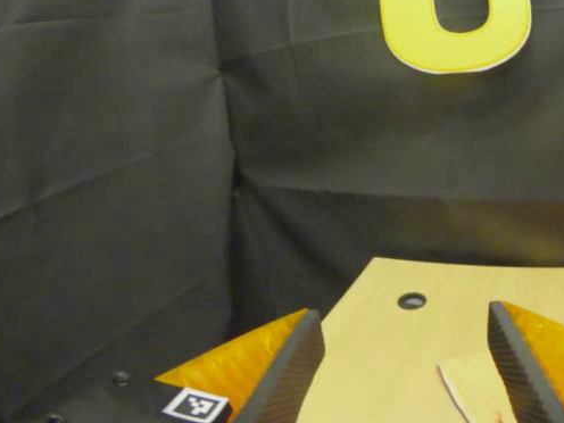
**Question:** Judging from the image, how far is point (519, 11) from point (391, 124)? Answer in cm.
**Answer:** approx. 39.6 cm

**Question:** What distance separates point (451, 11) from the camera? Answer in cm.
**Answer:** approx. 59.2 cm

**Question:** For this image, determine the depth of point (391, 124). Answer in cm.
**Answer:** approx. 74.9 cm

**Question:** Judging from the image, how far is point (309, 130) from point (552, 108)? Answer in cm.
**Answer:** approx. 57.5 cm

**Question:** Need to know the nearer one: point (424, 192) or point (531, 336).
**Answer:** point (531, 336)

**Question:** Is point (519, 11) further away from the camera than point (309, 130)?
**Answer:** no

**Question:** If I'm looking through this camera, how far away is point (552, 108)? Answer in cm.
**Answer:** approx. 52.3 cm

